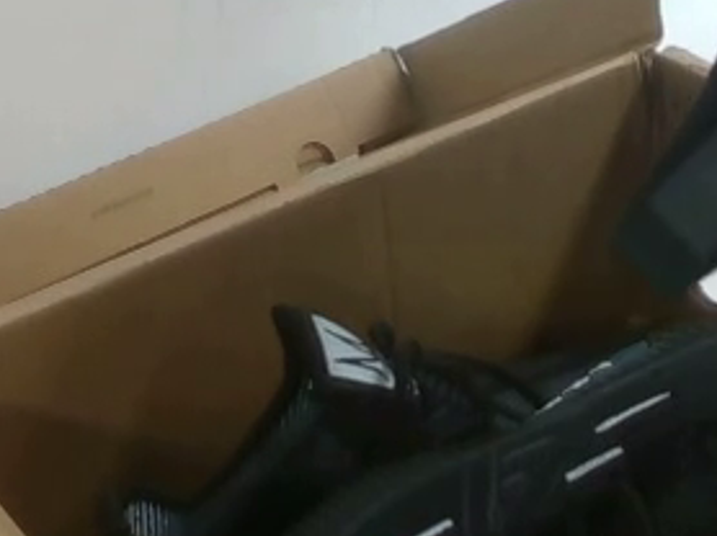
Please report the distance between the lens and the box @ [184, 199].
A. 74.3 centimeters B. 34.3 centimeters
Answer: A.
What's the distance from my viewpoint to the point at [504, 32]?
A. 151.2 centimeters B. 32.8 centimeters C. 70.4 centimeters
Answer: C.
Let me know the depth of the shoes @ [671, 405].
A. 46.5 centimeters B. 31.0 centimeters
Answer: A.
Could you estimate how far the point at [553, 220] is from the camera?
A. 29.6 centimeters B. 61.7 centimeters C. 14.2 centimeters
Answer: B.
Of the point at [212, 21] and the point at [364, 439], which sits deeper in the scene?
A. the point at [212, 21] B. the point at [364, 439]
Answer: A.
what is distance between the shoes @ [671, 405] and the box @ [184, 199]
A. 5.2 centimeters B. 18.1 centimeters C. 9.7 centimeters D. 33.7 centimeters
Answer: D.
